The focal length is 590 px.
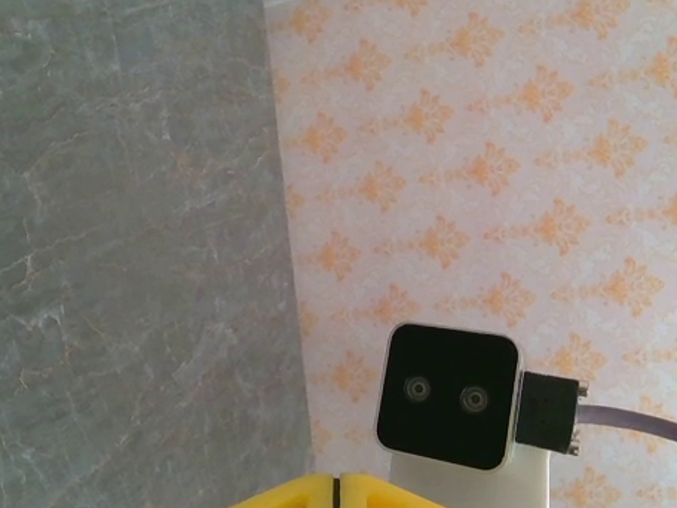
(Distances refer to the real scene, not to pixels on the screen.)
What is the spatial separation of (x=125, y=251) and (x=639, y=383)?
1.691 feet

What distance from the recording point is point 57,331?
1.004ft

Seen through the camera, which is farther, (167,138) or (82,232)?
(167,138)

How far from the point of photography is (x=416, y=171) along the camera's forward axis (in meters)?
0.668

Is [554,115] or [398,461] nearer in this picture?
[398,461]

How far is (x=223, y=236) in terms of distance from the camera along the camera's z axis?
49.7 cm

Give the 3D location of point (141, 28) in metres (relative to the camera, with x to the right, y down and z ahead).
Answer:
(-0.141, -0.160, 0.422)

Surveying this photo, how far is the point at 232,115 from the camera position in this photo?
21.46 inches

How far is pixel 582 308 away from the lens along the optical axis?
61.2cm

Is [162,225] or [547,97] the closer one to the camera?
[162,225]

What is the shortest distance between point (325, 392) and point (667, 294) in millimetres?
381

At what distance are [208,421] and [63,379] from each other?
152 millimetres

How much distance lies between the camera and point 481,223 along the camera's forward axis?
645mm

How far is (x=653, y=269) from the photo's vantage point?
1.946 ft

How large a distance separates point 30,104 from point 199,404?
0.231 m

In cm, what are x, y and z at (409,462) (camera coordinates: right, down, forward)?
(2.3, 6.7, 18.6)

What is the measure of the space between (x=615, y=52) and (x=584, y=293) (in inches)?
9.73

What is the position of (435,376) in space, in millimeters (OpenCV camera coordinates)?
(31, 39, 183)

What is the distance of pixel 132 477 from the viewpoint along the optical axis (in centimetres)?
34.6

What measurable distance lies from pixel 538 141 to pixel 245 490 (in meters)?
0.455

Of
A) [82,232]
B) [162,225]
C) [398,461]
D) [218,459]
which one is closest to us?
[398,461]

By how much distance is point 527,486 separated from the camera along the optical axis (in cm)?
17.1

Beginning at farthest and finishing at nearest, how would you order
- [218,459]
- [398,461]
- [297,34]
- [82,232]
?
[297,34] > [218,459] > [82,232] > [398,461]
